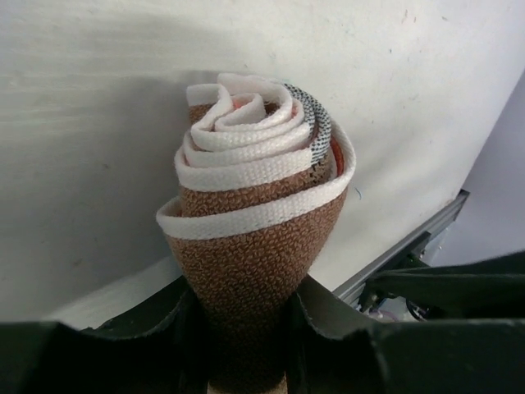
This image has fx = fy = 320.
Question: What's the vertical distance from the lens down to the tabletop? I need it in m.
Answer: About 0.11 m

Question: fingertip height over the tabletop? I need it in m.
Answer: About 0.03 m

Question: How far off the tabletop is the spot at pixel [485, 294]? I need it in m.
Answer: About 0.11 m

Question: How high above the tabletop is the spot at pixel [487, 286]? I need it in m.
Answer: About 0.11 m

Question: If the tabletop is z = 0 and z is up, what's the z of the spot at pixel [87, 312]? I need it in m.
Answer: About 0.00 m

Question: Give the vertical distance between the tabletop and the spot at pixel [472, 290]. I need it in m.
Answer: About 0.11 m

